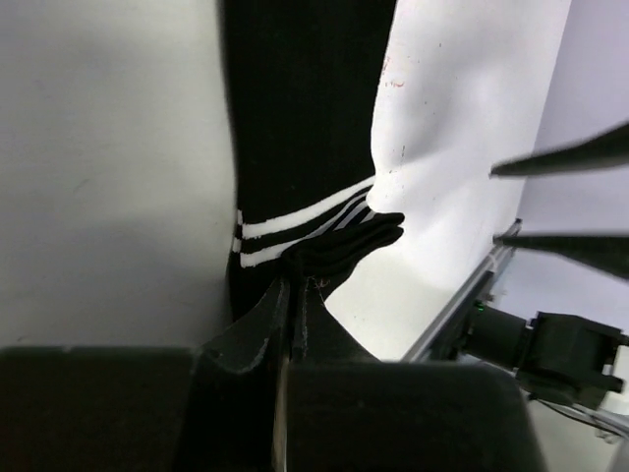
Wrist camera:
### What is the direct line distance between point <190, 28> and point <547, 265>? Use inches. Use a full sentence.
The actual distance between point <190, 28> and point <547, 265> is close to 28.3 inches.

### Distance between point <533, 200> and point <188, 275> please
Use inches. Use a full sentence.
The real-world distance between point <533, 200> and point <188, 275> is approximately 26.0 inches.

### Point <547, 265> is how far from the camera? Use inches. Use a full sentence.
The range from the camera to point <547, 265> is 25.9 inches.

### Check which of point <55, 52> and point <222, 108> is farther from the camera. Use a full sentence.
From the camera's viewpoint, the farther of point <55, 52> and point <222, 108> is point <222, 108>.

